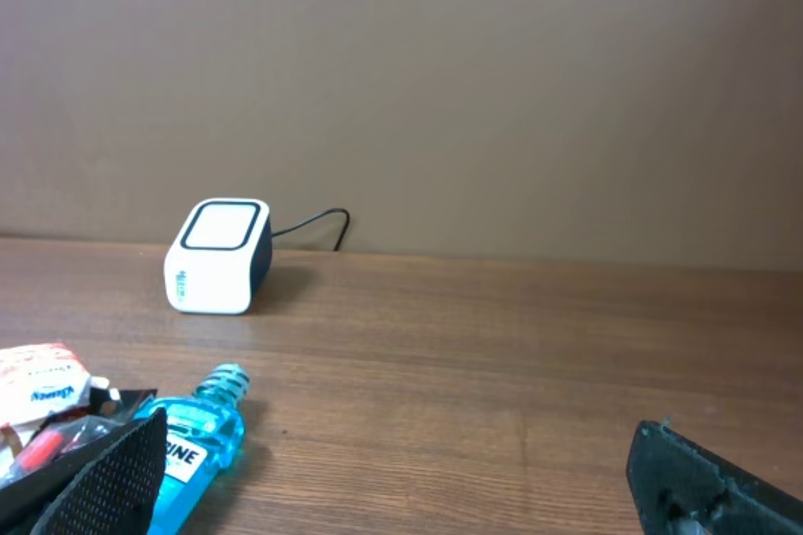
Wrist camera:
Would the hand remain short of the bottle at [204, 418] following a 10 cm forward move along its axis? (yes/no)
Yes
